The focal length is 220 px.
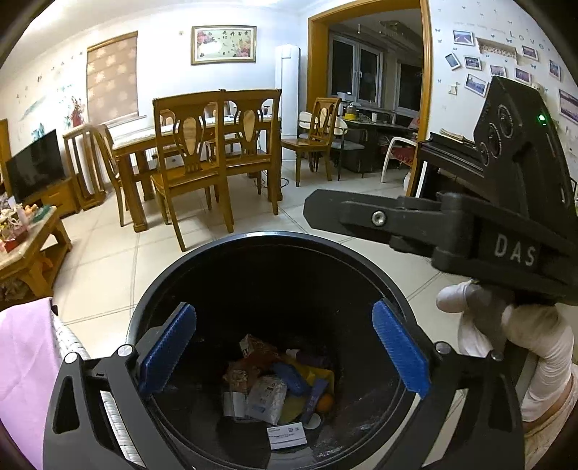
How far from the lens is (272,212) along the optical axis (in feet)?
6.678

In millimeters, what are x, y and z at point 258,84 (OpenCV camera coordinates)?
(-427, -2570, 2923)

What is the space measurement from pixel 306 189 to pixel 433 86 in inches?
72.79

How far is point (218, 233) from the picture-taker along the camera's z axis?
5.625 ft

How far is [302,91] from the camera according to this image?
10.099 ft

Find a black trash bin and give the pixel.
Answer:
(274, 253)

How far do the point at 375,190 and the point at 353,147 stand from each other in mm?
678

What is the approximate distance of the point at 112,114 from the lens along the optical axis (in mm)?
2148

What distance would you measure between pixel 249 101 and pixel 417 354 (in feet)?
5.400

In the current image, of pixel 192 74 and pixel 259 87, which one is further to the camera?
pixel 259 87

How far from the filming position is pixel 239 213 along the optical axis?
1.985 metres

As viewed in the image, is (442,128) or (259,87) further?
(259,87)

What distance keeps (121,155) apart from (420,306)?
2.326 metres

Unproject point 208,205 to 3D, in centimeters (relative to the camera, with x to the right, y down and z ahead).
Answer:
(-72.4, -36.6, 203.0)

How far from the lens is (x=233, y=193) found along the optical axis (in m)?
2.344

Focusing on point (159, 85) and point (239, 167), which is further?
point (159, 85)

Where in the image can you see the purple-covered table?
(25, 347)

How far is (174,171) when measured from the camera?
136.6cm

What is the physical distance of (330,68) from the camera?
10.366 feet
